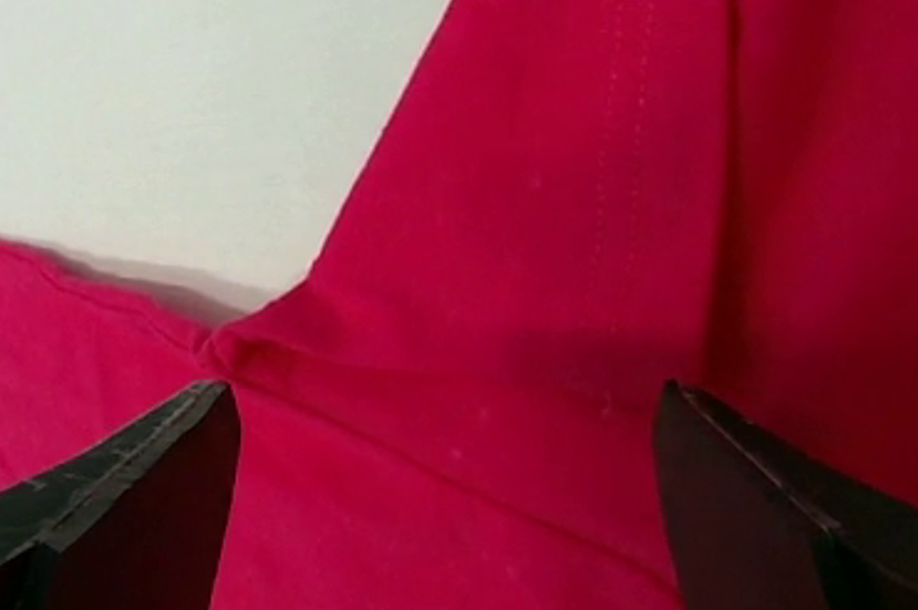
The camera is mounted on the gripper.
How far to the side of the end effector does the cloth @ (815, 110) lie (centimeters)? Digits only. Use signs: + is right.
5.4
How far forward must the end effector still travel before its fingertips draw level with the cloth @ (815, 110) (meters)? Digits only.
0.027
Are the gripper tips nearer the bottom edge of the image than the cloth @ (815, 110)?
yes
